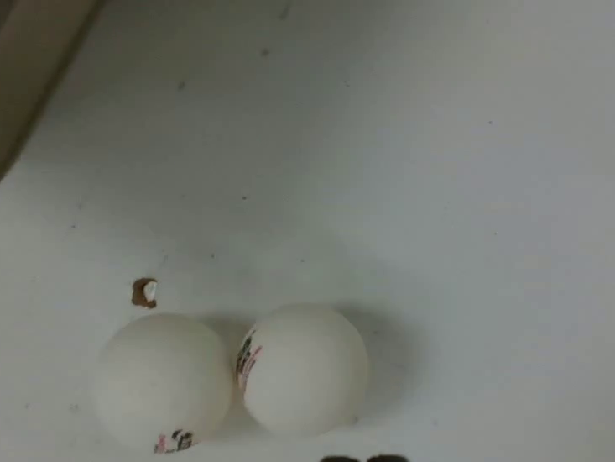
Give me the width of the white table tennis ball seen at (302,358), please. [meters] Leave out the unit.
0.037
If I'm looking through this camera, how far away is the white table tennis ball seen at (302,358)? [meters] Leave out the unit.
0.215
